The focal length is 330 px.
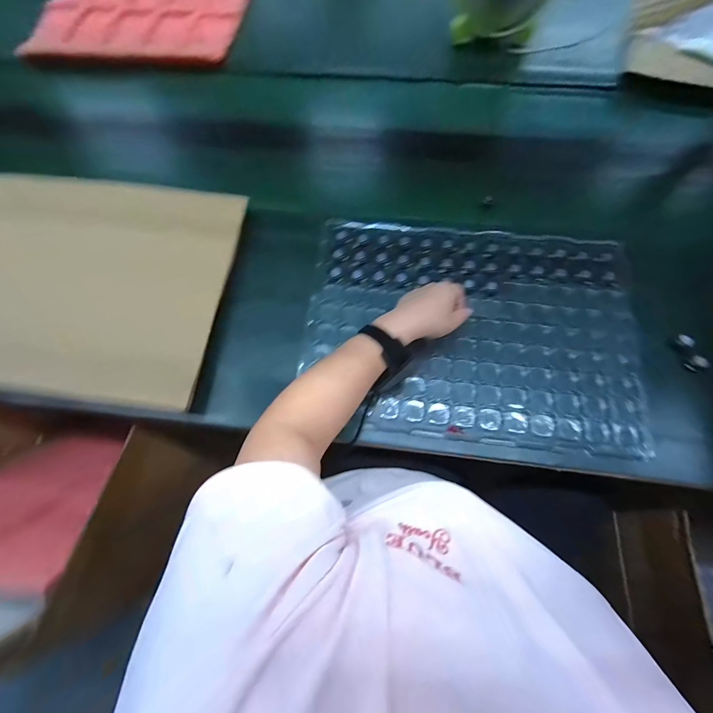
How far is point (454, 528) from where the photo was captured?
0.845ft

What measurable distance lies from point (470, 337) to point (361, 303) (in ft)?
0.614

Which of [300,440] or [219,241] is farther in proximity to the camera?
[219,241]

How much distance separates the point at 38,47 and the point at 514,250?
1.252 m

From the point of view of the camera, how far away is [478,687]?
0.151m

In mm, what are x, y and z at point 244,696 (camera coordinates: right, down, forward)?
(-38, 116, 112)

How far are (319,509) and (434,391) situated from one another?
31.2 centimetres

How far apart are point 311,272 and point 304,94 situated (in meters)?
0.693

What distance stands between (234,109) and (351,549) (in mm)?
1154

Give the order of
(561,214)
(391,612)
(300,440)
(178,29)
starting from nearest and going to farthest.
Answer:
(391,612) → (300,440) → (178,29) → (561,214)

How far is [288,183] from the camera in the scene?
1.021m

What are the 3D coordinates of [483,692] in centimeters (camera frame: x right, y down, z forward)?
(5.8, 15.4, 15.0)

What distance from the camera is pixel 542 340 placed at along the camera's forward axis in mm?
528

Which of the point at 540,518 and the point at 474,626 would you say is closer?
the point at 474,626

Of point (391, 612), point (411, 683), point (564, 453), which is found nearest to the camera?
point (411, 683)

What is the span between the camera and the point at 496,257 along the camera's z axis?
0.576 m

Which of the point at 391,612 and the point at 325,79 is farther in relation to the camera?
the point at 325,79

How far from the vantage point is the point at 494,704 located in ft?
0.485

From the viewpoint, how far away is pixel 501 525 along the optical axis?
302 millimetres

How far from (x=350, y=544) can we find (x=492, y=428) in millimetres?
348

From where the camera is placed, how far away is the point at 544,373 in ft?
1.672

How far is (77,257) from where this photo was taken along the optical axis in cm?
72.0

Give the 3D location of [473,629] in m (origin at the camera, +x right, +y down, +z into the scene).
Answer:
(0.064, 0.149, 0.178)
